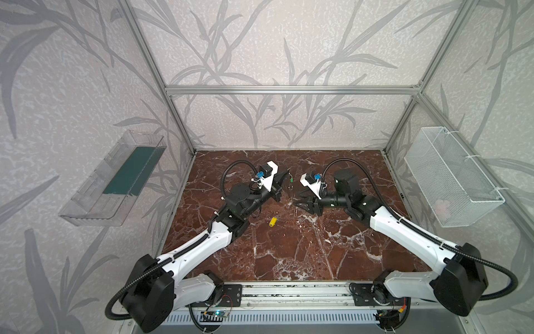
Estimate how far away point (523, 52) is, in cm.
58.4
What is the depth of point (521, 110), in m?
0.587
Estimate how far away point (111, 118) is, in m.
0.689
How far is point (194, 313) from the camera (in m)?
0.718
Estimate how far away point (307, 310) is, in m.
0.733
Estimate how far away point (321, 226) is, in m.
0.931
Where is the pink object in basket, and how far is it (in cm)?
(442, 209), 74.5 cm
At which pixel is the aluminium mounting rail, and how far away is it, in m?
(272, 296), 0.769 m
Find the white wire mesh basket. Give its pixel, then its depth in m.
(454, 197), 0.782 m
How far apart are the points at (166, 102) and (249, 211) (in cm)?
73.1
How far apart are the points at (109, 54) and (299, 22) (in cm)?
67.2
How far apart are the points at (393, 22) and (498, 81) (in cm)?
40.6
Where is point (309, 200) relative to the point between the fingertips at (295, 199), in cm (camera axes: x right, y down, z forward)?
4.1, -0.7, -7.6
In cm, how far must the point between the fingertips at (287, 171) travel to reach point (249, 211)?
18.7
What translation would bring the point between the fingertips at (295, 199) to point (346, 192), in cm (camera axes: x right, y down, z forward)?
14.5, -3.8, -12.2
